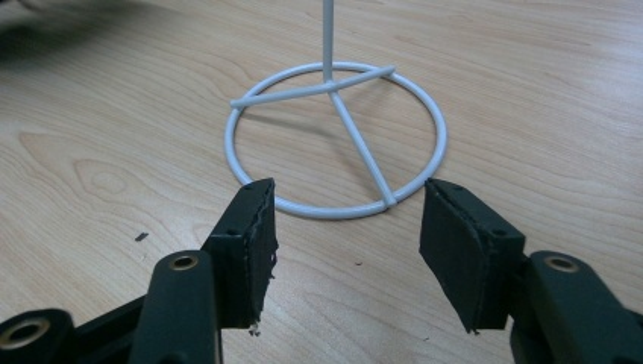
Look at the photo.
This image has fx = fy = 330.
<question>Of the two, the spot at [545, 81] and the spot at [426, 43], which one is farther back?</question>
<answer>The spot at [426, 43].</answer>
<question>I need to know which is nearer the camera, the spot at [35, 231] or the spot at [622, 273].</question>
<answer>The spot at [622, 273].</answer>
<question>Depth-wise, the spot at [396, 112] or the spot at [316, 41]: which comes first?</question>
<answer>The spot at [396, 112].</answer>
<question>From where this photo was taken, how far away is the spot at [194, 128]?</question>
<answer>About 21.4 centimetres.</answer>
